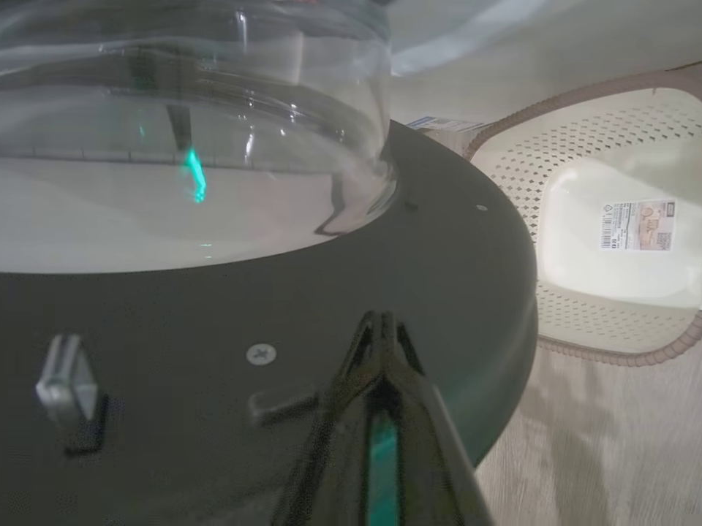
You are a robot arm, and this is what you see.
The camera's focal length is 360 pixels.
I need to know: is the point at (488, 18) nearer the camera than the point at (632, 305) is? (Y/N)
Y.

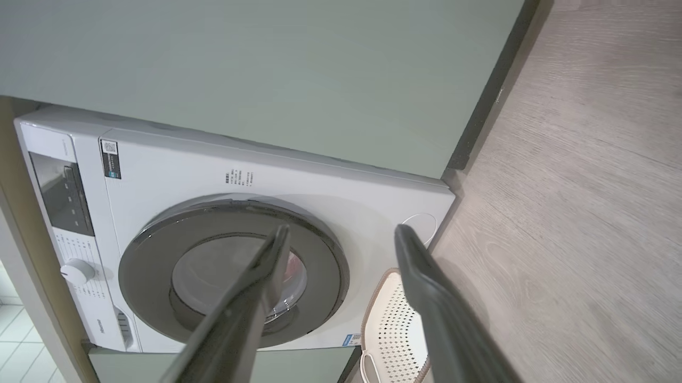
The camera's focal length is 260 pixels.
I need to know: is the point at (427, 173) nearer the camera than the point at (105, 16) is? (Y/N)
N.

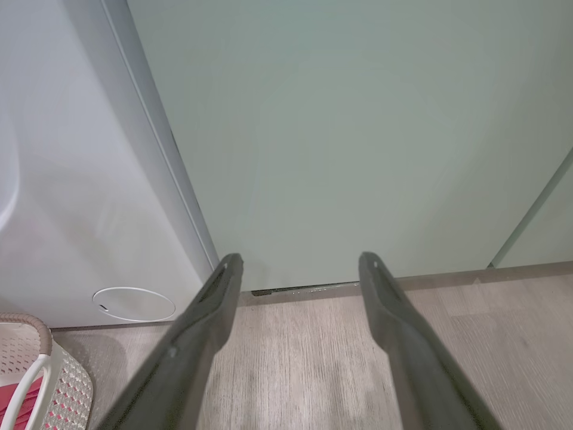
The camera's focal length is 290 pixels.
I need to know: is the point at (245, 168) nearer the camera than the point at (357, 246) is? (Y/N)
Y.

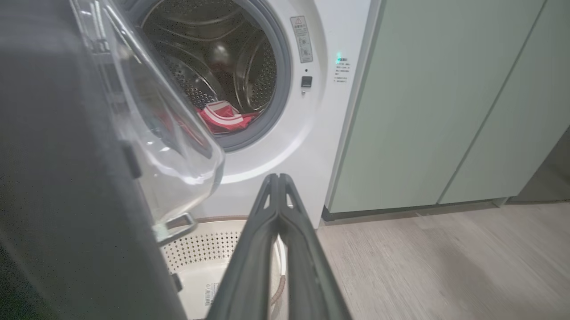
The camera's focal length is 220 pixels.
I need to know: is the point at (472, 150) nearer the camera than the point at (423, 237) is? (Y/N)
Y.

